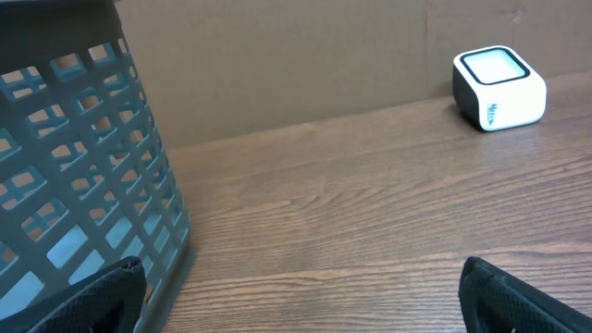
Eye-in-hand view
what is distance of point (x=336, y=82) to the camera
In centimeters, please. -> 60 cm
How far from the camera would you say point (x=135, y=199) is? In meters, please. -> 0.26 m
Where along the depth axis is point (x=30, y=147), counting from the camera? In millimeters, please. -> 172 mm
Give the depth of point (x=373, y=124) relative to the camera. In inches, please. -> 22 in
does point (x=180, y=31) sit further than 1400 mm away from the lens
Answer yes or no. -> no
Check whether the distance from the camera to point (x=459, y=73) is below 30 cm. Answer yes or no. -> no
